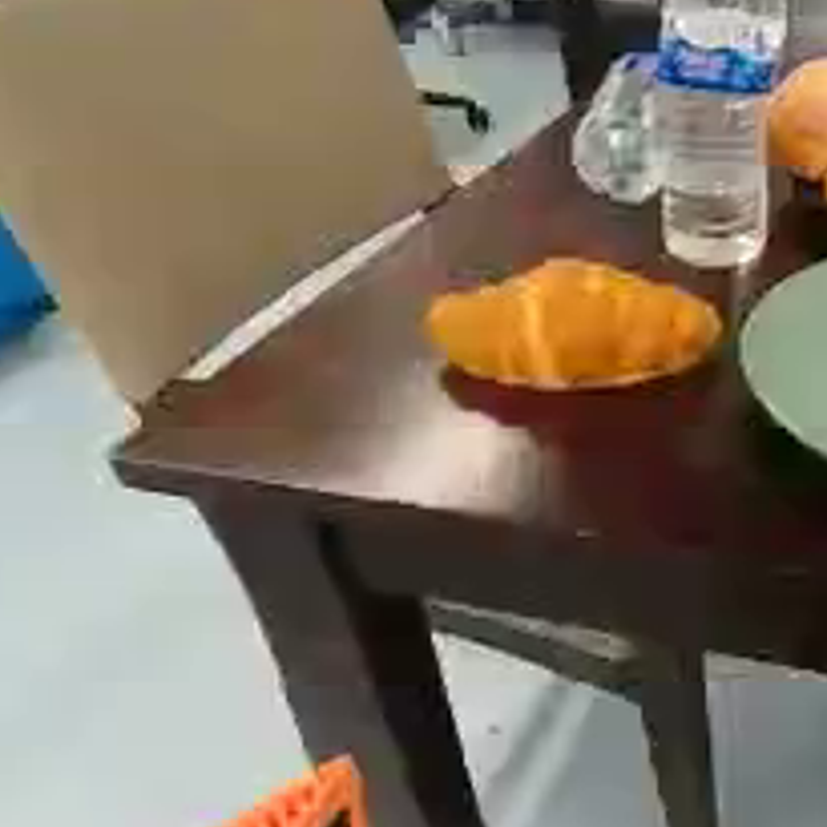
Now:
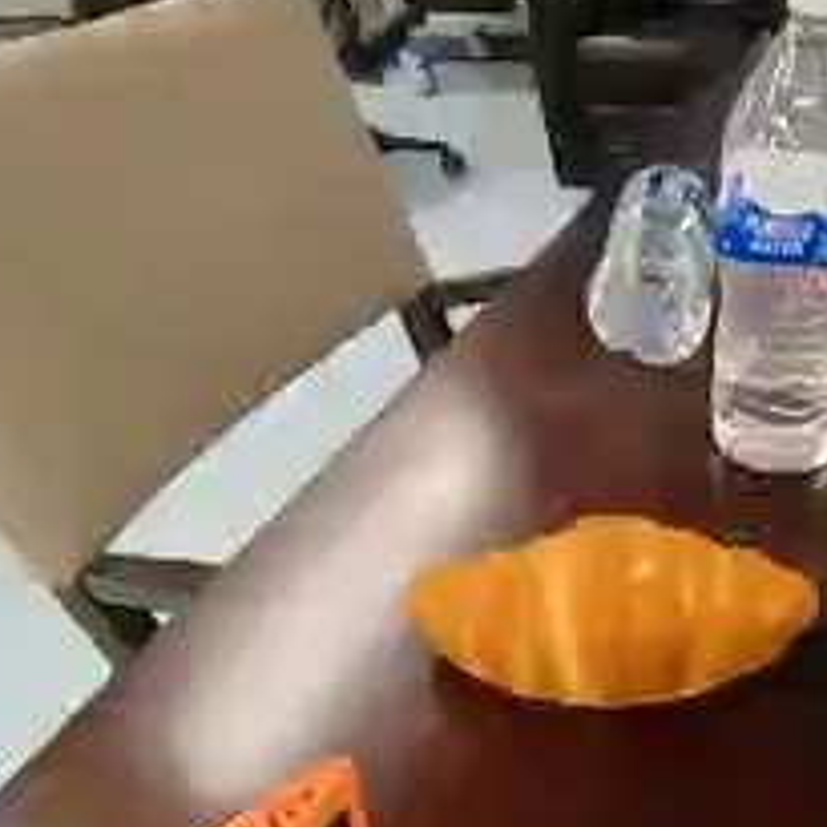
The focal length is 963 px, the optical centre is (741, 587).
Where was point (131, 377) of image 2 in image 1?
[204, 228]
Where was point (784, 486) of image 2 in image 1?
[715, 276]
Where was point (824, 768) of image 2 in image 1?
[714, 423]
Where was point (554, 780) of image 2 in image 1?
[524, 425]
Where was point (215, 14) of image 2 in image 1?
out of view
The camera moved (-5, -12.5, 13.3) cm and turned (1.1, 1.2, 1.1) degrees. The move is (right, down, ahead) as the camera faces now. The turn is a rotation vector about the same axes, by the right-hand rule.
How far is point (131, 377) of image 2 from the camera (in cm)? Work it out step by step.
In image 1: (204, 228)
Lens distortion: small
Corrected for the turn = (204, 228) rotated by (-1.1, -1.2, -1.1) degrees = (174, 255)
Shift in y = 255 - 377 = -122 px
Pixels from centre = 255 - 587 = -332 px
Depth = (focal length * move down - pixels from centre * move ahead) / shift = (963 * (-12.5) - (-332) * 13.3) / (-122) = (-12037.5 - (-4415.6)) / (-122) = -7621.9 / (-122) = 62.5 cm
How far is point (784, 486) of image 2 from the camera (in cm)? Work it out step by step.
In image 1: (715, 276)
Lens distortion: small
Corrected for the turn = (715, 276) rotated by (-1.1, -1.2, -1.1) degrees = (689, 297)
Shift in y = 297 - 486 = -189 px
Pixels from centre = 297 - 587 = -290 px
Depth = (focal length * move down - pixels from centre * move ahead) / shift = (963 * (-12.5) - (-290) * 13.3) / (-189) = (-12037.5 - (-3857)) / (-189) = -8180.5 / (-189) = 43.3 cm
